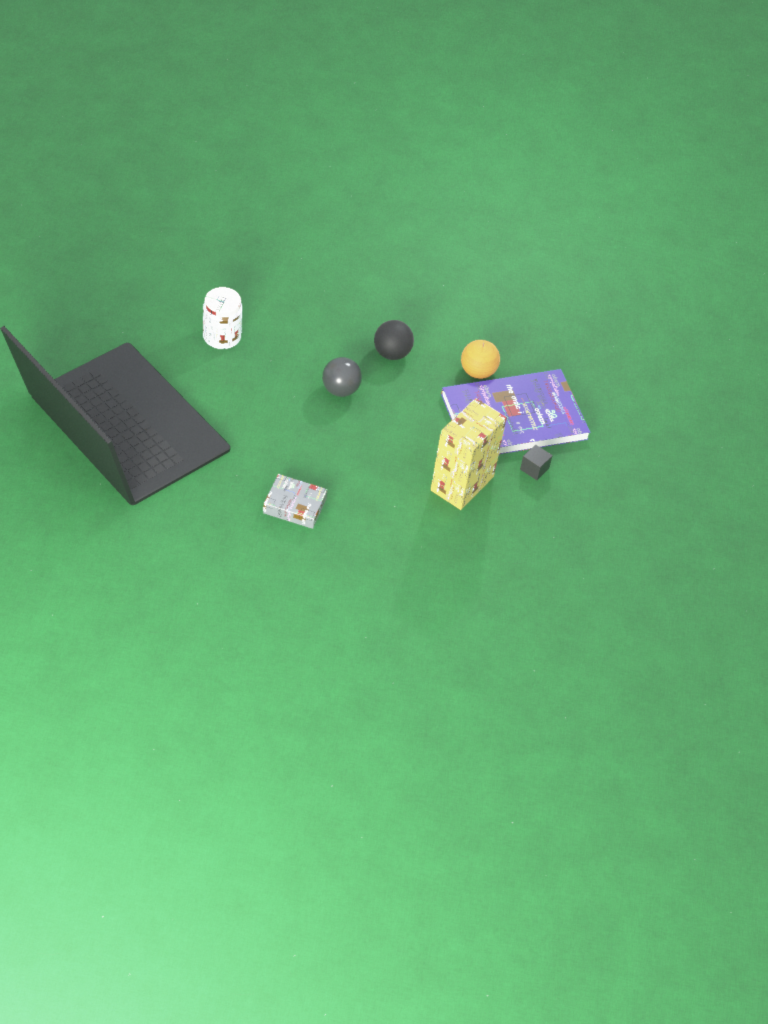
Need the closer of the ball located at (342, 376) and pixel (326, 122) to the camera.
Should be the ball located at (342, 376).

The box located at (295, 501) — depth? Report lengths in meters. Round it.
Approximately 2.9 meters.

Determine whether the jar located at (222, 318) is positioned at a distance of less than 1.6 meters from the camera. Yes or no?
no

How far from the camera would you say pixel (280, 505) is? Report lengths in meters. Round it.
2.9 meters or so.

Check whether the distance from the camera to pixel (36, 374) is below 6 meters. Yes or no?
yes

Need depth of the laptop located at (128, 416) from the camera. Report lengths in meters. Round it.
3.0 meters.

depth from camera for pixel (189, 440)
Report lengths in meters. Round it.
Approximately 3.0 meters.

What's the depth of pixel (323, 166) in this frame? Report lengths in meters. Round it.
About 3.5 meters.

